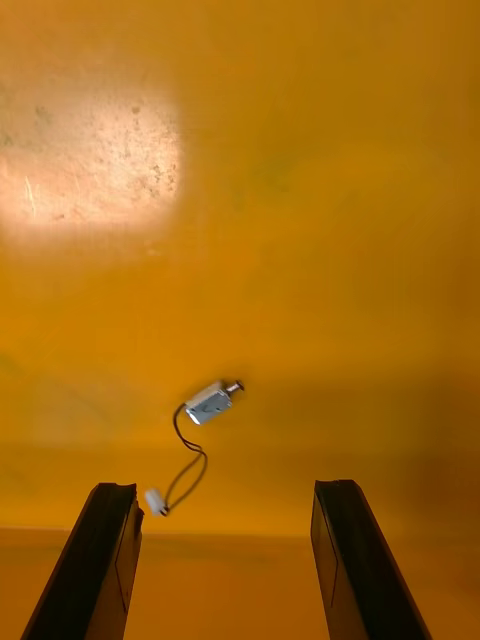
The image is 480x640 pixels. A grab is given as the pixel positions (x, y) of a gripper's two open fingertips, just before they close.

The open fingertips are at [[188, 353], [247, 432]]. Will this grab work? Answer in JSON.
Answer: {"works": true}

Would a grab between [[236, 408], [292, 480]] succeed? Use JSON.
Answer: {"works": false, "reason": "misses"}

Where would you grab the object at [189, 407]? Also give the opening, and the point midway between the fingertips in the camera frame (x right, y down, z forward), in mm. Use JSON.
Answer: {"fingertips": [[196, 369], [232, 423]], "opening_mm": 33, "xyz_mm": [-8, 41, 188]}

